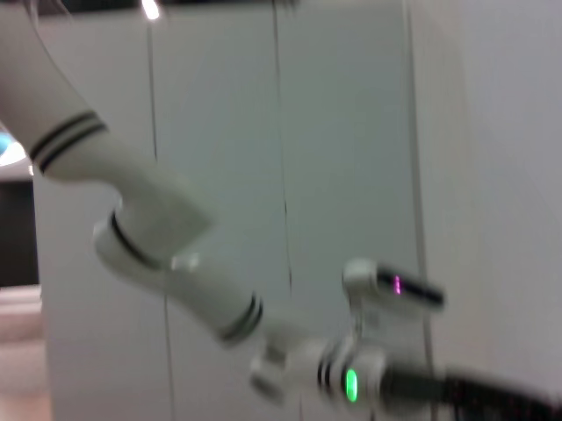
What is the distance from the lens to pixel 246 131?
1510mm

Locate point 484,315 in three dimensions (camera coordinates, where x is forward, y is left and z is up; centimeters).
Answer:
(108.6, -40.0, -20.9)

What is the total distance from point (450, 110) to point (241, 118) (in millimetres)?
579

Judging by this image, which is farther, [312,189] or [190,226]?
[312,189]

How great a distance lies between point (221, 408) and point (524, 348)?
0.926 m

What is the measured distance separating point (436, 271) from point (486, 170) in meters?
0.442

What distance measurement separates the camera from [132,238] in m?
0.464

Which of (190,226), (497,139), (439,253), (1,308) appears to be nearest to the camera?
(190,226)

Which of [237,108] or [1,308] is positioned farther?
[1,308]

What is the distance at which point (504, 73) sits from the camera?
919 millimetres

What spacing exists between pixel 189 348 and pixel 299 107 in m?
0.765

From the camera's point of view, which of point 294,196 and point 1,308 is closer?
point 294,196

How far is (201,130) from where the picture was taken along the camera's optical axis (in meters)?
1.515

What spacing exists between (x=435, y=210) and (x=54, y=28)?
1.177 meters

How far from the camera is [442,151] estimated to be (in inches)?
51.09

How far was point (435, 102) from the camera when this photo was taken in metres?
1.325

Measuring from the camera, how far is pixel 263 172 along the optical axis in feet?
4.943

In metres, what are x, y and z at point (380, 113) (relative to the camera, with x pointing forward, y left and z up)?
(1.493, -0.263, 0.279)

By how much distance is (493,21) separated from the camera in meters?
0.935

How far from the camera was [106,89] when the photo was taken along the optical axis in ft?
5.004

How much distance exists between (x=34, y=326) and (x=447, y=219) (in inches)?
207.62

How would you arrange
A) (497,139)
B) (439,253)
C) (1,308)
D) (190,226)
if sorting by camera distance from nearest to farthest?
1. (190,226)
2. (497,139)
3. (439,253)
4. (1,308)

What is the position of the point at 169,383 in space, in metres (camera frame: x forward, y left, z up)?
(1.561, 0.341, -0.500)
